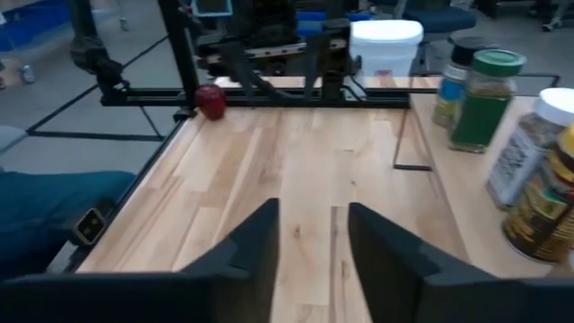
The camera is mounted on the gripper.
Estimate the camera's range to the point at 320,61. Its depth is about 34.7 cm.
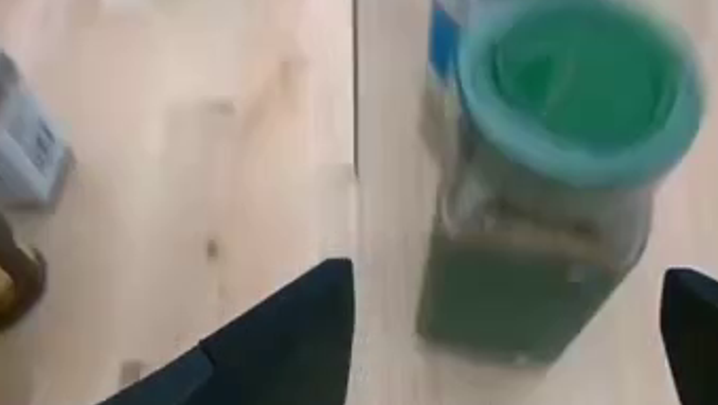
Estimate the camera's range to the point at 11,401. Its depth is about 34.7 cm.
